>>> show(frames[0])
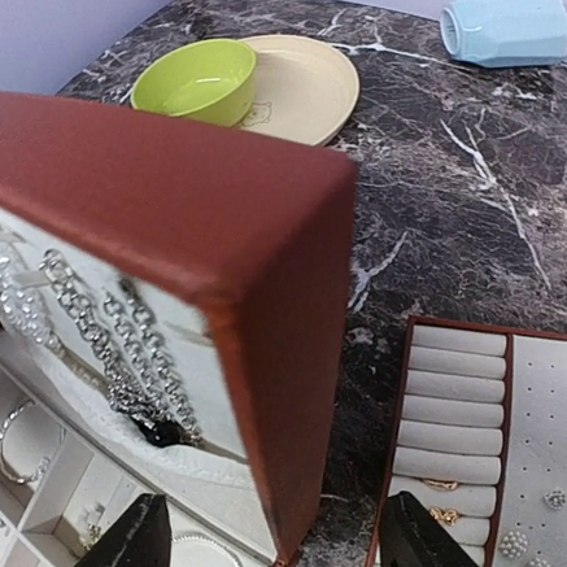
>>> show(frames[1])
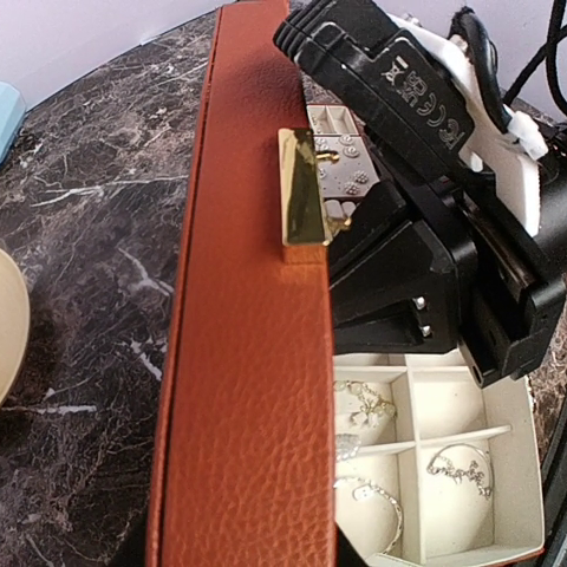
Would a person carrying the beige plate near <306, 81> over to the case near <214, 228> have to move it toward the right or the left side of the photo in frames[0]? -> Left.
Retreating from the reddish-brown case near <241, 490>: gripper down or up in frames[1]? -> Down.
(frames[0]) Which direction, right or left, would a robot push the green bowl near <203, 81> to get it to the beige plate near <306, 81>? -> Right.
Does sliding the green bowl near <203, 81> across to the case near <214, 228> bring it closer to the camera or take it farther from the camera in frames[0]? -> Closer.
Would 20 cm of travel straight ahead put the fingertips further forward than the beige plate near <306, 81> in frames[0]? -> No.
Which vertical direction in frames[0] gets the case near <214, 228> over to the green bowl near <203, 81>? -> Up.
